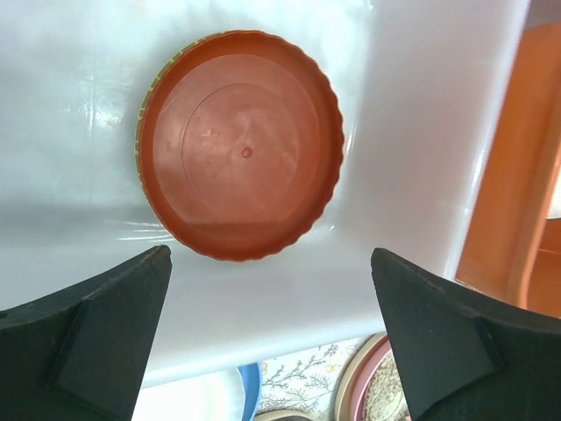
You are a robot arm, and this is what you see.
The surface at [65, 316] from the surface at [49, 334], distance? 0.6 cm.
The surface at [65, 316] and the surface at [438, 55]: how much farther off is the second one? 20.2 cm.
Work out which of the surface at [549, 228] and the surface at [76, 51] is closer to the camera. The surface at [76, 51].
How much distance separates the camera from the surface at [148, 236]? 27.7 cm.
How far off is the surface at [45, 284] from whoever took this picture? 23.5 cm.
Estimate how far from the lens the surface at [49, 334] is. 7.0 cm.
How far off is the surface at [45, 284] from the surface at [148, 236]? 7.7 cm.
